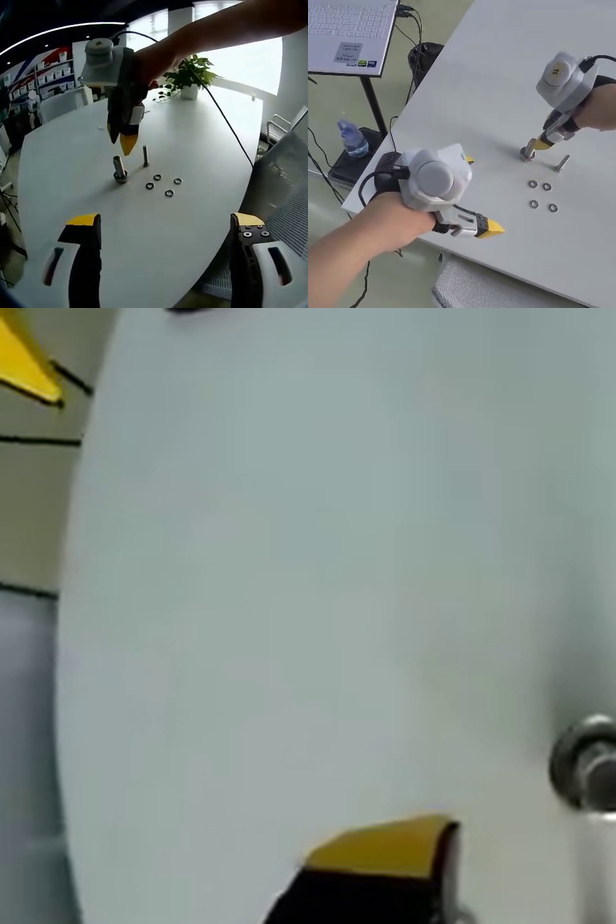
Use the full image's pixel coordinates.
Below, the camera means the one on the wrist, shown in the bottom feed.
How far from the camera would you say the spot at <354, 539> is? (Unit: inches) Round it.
10 in.

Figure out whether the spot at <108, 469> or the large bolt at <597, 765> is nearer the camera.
The large bolt at <597, 765>.

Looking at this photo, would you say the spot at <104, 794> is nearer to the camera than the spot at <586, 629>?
No.

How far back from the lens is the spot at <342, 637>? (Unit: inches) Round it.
10 in.

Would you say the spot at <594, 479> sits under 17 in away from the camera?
Yes.

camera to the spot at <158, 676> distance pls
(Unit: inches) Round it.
11 in.

